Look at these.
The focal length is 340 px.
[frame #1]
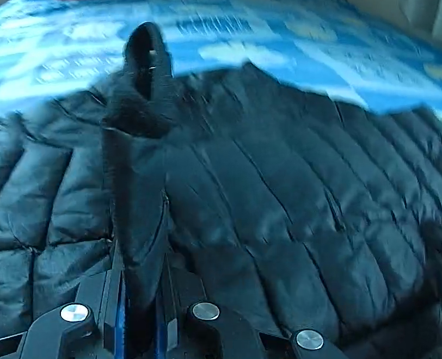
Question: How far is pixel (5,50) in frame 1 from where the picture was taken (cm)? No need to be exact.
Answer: 52 cm or so.

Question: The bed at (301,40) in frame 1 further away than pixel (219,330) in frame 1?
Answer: yes

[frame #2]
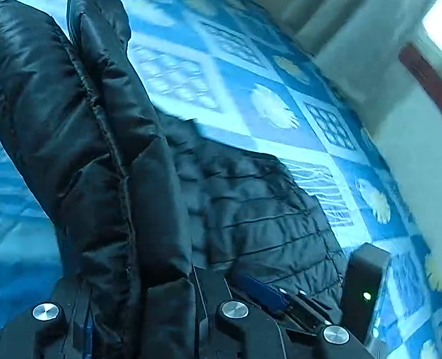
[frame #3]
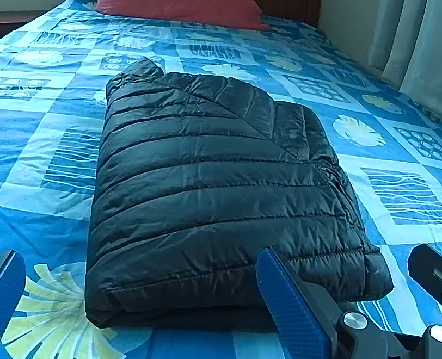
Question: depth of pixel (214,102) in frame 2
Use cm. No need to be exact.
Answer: Maybe 59 cm.

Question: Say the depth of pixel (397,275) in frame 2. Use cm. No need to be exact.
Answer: Maybe 65 cm.

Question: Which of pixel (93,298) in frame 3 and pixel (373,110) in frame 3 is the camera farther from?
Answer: Pixel (373,110) in frame 3 is the more distant one.

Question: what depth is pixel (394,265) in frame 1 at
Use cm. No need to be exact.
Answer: Around 20 cm.

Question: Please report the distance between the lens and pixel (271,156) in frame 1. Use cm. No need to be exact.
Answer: Roughly 28 cm from the viewpoint.

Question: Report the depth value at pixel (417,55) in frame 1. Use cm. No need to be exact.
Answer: 70 cm.

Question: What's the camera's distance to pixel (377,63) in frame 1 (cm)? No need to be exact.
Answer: 58 cm from the camera.

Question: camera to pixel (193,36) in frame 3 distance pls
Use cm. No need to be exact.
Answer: It's about 111 cm away.

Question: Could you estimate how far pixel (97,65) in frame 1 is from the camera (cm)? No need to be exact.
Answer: It's 45 cm away.

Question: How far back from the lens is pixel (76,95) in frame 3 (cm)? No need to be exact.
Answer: Approximately 55 cm.

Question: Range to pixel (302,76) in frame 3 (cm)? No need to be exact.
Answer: Pixel (302,76) in frame 3 sits about 96 cm away.

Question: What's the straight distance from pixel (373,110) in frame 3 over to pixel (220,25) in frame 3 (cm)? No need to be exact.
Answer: 84 cm or so.

